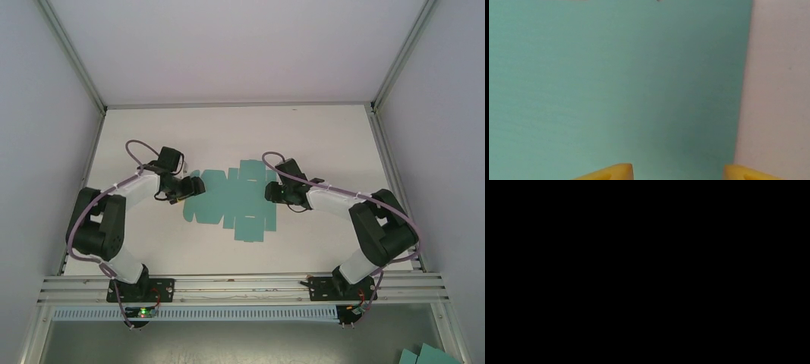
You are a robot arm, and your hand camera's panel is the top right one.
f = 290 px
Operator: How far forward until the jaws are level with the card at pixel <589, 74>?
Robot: 0.05 meters.
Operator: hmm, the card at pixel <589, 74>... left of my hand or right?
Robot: Left.
